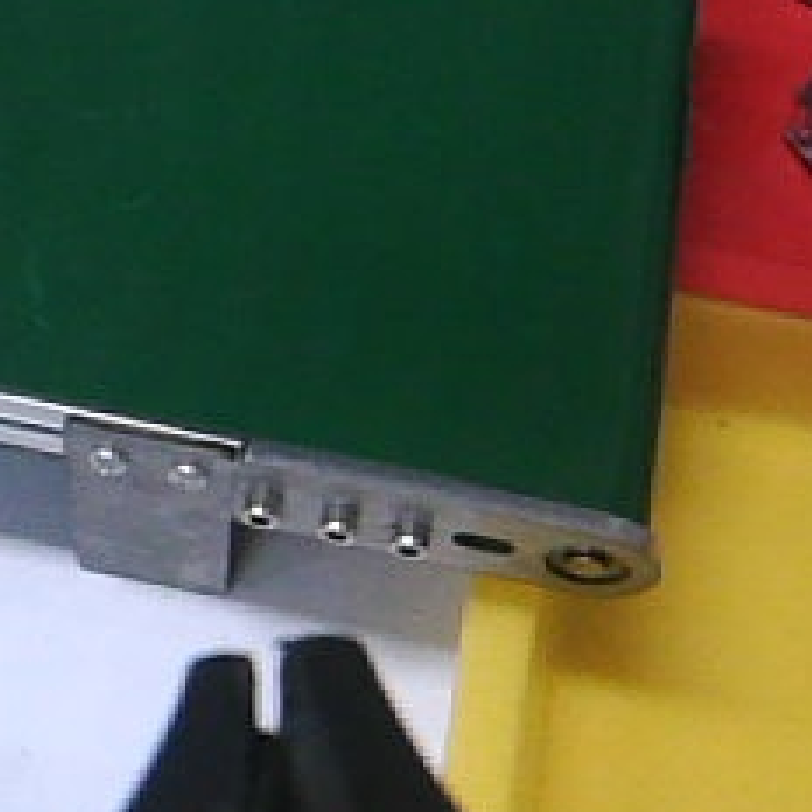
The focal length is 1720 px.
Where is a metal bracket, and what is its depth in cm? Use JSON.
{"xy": [152, 491], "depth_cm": 33.6}
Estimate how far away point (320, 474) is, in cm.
31.8
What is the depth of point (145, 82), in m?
0.360
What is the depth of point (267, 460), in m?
0.318
